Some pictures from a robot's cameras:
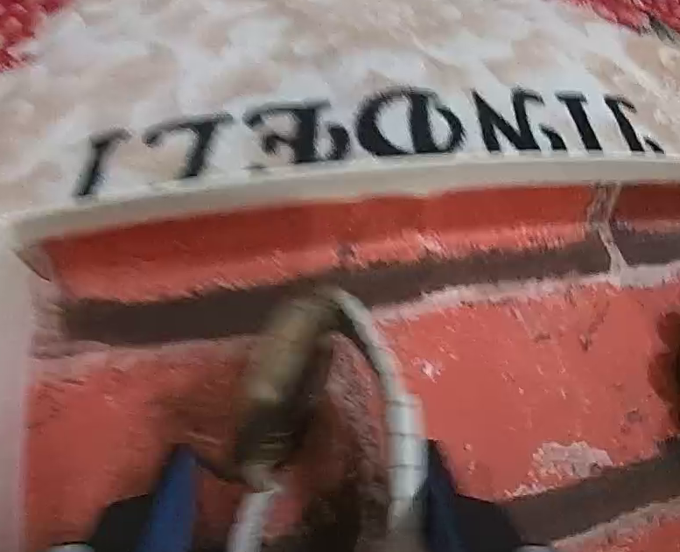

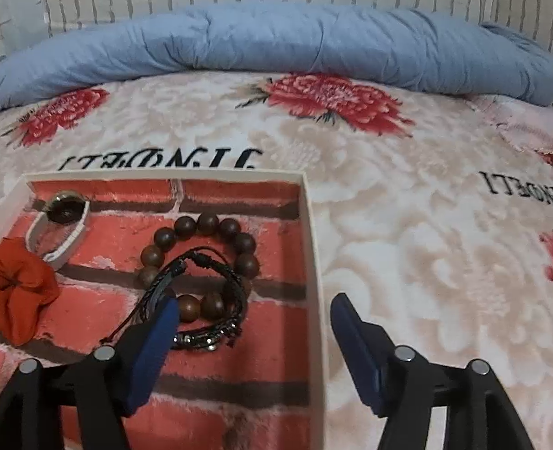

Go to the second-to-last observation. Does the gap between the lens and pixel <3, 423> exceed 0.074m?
Yes.
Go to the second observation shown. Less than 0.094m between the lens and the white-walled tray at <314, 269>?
No.
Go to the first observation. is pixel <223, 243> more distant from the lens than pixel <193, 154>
No.
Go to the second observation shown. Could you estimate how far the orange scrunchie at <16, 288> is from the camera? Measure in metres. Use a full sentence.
Measured from the camera, the orange scrunchie at <16, 288> is 0.141m away.
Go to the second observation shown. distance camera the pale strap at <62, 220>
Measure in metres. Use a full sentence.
From the look of it, the pale strap at <62, 220> is 0.209m from the camera.
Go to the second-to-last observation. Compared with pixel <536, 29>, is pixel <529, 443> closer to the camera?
Yes.
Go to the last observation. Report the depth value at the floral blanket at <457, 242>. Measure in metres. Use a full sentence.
Measured from the camera, the floral blanket at <457, 242> is 0.235m away.
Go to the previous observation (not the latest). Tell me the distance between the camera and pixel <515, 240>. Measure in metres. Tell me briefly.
Pixel <515, 240> sits 0.184m from the camera.
